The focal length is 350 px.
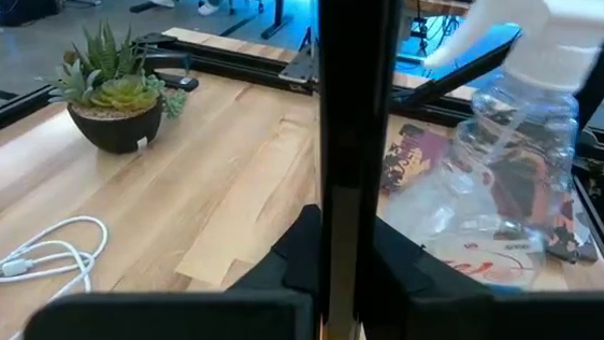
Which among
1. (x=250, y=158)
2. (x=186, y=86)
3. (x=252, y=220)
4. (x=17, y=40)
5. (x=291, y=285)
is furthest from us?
(x=17, y=40)

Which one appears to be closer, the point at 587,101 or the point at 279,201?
the point at 279,201

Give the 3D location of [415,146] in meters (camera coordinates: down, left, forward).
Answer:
(-0.032, -0.156, 0.478)

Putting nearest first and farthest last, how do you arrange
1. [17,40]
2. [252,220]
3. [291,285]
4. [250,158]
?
[291,285], [252,220], [250,158], [17,40]

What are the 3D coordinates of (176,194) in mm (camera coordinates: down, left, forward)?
(27, 142, 396)

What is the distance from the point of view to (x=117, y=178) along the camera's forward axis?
40.8cm

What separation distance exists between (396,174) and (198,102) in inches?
12.91

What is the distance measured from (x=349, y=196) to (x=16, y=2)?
12.836 ft

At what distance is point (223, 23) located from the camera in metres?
3.202

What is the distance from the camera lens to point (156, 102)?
0.428m

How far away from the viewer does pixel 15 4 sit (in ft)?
9.394

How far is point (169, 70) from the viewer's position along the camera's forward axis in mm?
597

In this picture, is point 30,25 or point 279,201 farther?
point 30,25

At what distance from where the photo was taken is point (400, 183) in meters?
0.418

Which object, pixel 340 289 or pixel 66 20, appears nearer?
pixel 340 289

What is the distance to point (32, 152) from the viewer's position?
0.429 meters

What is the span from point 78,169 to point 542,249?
511mm

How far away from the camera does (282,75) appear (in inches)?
23.94

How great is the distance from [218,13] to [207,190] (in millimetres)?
3486

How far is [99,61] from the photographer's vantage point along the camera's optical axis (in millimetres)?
409

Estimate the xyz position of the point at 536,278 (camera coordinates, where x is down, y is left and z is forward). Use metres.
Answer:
(0.106, -0.229, 0.335)

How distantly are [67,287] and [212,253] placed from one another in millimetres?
118

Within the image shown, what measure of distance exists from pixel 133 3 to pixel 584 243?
4092mm
